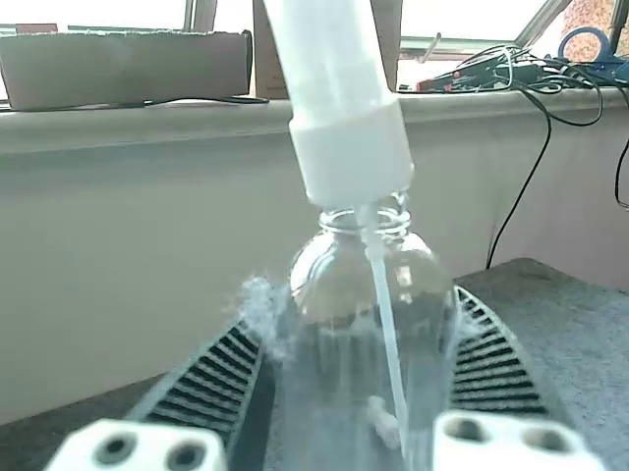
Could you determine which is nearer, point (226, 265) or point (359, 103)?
point (359, 103)

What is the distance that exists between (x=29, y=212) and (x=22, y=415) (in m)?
0.156

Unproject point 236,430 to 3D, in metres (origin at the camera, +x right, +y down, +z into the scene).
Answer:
(-0.015, 0.038, 0.086)

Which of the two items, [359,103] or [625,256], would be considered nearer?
[359,103]

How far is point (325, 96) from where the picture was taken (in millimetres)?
87

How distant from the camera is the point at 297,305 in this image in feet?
0.348

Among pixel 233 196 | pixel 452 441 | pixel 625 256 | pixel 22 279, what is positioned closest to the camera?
pixel 452 441

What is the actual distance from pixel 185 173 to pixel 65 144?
0.097 m

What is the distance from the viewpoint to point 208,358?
9.9 centimetres

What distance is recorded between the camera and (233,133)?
0.413 m

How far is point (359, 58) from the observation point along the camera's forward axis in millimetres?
87

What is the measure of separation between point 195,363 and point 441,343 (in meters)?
0.056

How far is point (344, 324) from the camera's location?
0.334 ft

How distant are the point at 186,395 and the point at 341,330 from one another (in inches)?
1.42

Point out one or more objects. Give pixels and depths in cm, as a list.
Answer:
- bottle [359, 295]: 10.0 cm

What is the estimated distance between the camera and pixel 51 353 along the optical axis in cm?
39.1

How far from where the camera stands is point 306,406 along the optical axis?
4.32 inches

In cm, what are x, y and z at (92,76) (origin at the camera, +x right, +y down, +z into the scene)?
(-16.5, -11.8, 33.3)
